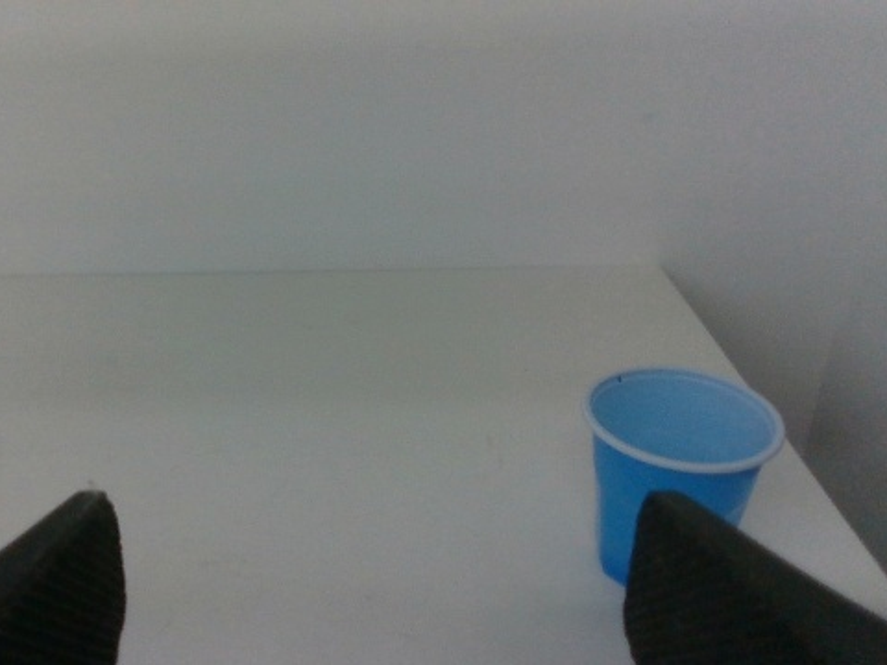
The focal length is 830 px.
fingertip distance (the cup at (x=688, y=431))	27 cm
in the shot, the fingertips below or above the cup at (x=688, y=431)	below
